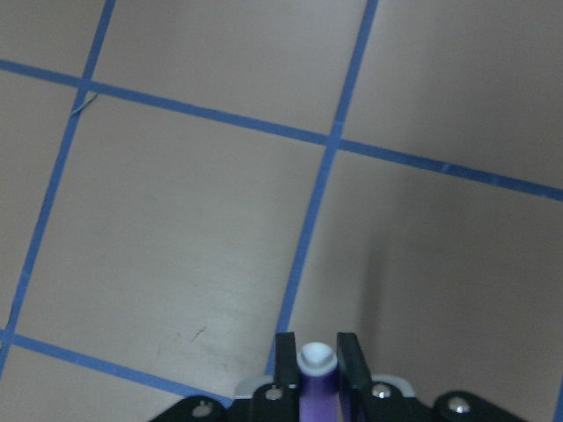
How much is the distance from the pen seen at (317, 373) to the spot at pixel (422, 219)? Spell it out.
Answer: Ten inches
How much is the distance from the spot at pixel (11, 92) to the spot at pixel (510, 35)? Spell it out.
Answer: Eighteen inches
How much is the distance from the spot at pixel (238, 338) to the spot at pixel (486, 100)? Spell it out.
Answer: Twelve inches
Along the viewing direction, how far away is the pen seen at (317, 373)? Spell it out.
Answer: Five inches
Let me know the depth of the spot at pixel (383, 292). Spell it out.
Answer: Fourteen inches
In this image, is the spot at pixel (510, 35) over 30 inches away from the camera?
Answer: No
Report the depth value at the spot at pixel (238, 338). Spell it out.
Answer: Fourteen inches
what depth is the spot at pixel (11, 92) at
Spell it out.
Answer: Fifteen inches
